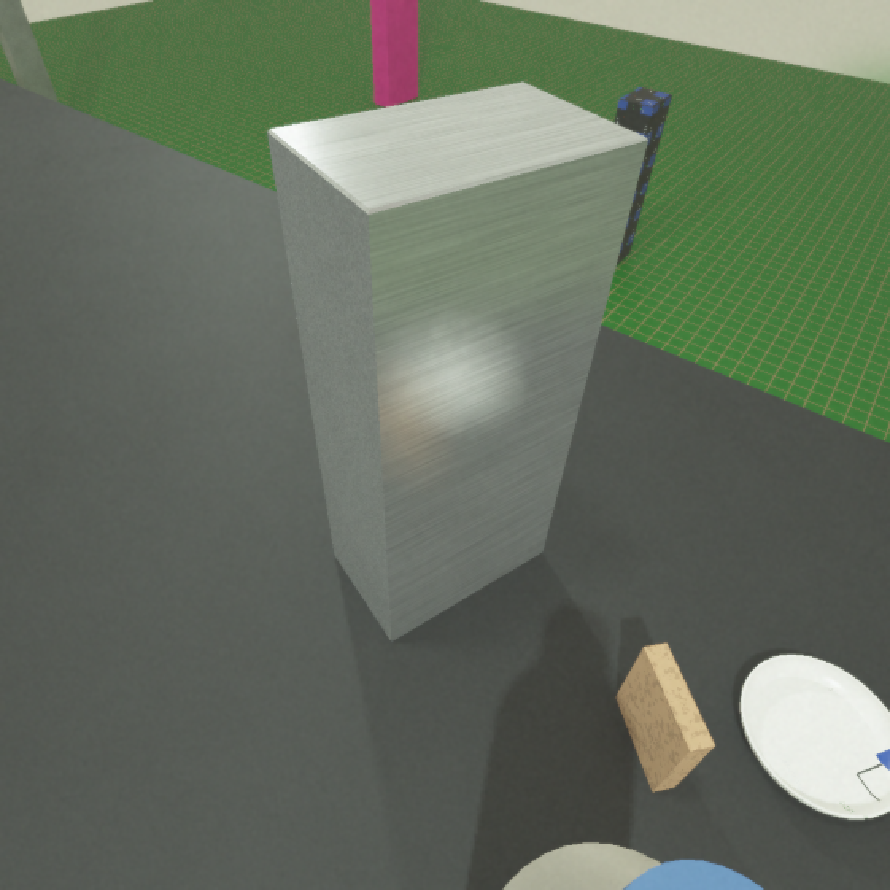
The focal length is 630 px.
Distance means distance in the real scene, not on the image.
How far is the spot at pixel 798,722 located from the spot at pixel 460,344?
about 23.2 cm
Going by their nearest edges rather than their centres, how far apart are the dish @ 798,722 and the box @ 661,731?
about 3.6 cm
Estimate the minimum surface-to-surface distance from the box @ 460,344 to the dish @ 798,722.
about 11.1 cm
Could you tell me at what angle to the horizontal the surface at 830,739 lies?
about 0 degrees
